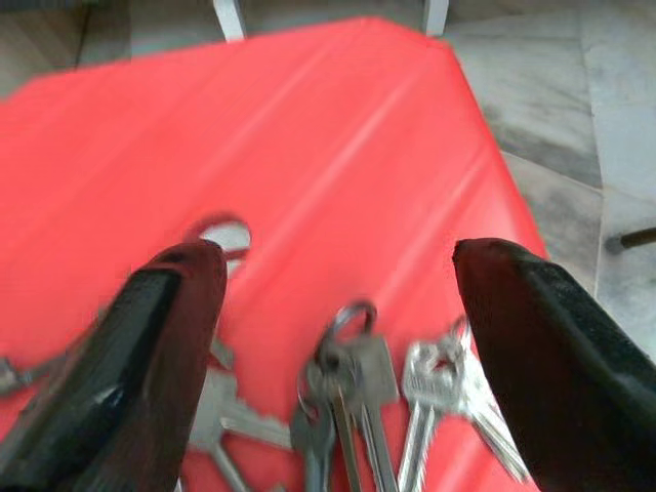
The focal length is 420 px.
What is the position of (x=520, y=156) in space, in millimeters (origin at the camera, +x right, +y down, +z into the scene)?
(333, -151, 711)

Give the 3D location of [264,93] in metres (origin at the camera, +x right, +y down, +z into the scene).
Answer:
(-0.030, -0.072, 0.199)

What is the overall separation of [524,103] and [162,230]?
30.79 inches

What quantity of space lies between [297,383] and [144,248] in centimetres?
8.2

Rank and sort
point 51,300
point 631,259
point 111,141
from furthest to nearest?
point 631,259, point 111,141, point 51,300

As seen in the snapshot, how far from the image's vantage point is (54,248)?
16.6 cm

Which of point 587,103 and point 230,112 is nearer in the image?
point 230,112

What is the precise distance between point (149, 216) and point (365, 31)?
14.4 cm

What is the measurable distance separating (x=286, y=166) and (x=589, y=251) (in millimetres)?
612

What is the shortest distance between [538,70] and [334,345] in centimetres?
86.1

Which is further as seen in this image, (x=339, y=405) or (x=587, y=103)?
(x=587, y=103)

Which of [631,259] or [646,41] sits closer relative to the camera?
[631,259]

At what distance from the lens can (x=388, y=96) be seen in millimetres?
193

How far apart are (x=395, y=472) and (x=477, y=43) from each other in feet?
2.978

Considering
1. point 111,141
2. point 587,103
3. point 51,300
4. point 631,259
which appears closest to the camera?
point 51,300

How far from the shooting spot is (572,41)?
823mm

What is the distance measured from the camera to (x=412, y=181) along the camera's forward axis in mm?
169

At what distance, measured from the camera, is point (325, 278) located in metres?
0.150

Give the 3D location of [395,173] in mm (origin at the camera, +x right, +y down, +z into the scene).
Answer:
(28, -29, 171)

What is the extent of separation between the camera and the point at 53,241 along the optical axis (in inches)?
6.59

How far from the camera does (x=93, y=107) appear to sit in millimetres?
204

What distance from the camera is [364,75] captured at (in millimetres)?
200

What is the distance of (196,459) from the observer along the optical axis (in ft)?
0.412
